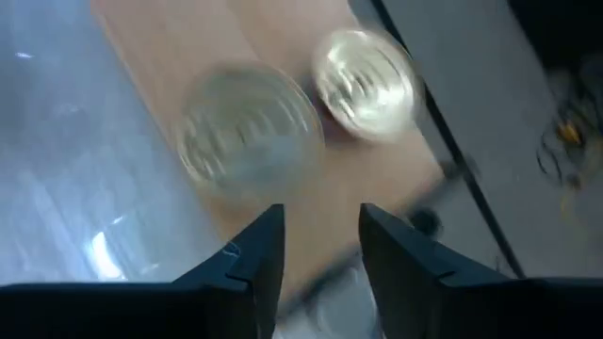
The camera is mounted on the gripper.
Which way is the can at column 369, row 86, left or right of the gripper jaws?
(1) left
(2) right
2
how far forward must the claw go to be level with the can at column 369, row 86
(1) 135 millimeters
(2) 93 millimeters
1
